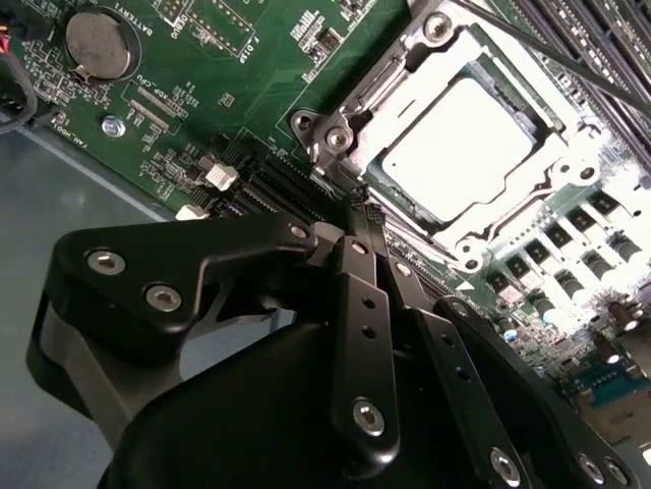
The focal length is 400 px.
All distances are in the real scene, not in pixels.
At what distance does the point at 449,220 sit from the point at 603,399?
14.3cm

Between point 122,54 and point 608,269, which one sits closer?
point 122,54

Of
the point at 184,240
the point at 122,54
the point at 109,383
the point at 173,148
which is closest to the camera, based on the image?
the point at 109,383

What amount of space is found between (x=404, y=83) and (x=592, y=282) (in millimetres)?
128

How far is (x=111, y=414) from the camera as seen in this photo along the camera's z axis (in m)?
0.065

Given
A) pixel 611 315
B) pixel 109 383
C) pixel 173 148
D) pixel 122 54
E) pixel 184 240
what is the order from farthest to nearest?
pixel 611 315
pixel 173 148
pixel 122 54
pixel 184 240
pixel 109 383

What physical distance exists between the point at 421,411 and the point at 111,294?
0.199 ft

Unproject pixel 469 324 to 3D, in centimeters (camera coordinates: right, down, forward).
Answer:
(4.0, 2.3, 11.0)

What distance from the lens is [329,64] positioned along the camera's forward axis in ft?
0.441

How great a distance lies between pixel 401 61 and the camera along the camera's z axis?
12.8 cm

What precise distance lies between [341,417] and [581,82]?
0.452 ft

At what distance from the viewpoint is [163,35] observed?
0.428 feet

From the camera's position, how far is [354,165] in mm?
145

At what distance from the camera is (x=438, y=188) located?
14.9 centimetres

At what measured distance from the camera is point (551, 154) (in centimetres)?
14.3

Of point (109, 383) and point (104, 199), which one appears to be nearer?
point (109, 383)

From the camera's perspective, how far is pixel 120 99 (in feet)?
0.464

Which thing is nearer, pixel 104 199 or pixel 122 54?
pixel 122 54

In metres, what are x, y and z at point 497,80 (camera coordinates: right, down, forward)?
(0.058, -0.054, 0.133)

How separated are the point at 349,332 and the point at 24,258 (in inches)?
6.57

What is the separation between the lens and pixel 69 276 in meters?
0.067

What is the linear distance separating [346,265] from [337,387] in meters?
0.045

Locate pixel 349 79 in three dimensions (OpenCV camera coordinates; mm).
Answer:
(9, -55, 137)
